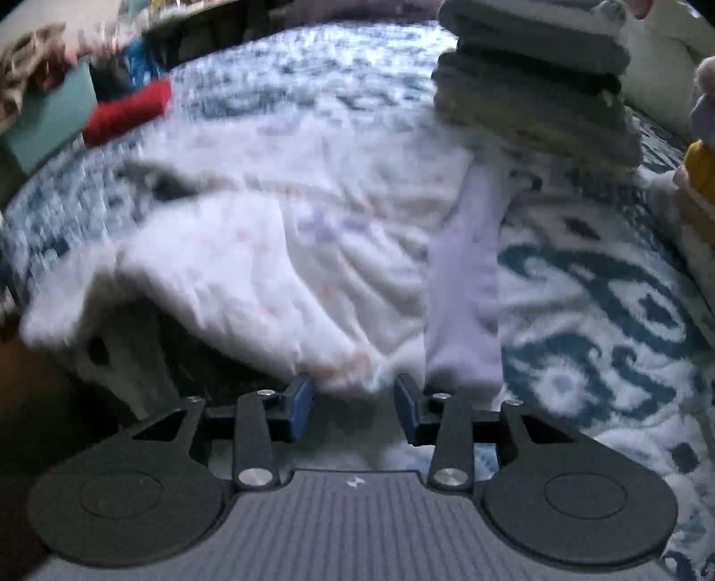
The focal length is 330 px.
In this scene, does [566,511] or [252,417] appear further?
[252,417]

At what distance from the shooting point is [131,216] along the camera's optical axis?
29.3 centimetres

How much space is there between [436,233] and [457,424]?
0.17 meters

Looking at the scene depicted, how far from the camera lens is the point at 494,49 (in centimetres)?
29.6

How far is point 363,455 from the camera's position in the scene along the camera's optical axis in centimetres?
16.2

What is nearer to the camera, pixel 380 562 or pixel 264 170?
pixel 380 562

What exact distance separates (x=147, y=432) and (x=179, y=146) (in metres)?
0.38

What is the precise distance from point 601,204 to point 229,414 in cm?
35.7

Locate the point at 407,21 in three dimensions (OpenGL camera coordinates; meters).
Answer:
(0.182, 0.950, -0.816)

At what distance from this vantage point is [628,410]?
15.0cm

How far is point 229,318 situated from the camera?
155 millimetres

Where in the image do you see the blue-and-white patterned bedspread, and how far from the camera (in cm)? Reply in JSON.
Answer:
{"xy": [602, 313], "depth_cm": 19.2}

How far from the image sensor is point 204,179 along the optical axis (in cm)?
26.9

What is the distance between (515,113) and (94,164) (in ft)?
2.08

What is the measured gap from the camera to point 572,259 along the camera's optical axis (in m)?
0.22

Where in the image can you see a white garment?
(268, 268)

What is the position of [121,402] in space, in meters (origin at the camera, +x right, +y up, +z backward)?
(-0.168, -0.073, -0.190)

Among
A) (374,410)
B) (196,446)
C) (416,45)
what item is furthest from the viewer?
(416,45)

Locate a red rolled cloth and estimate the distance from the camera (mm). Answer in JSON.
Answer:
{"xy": [129, 109], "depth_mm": 427}

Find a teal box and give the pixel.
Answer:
(50, 117)

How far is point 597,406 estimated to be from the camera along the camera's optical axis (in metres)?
0.16
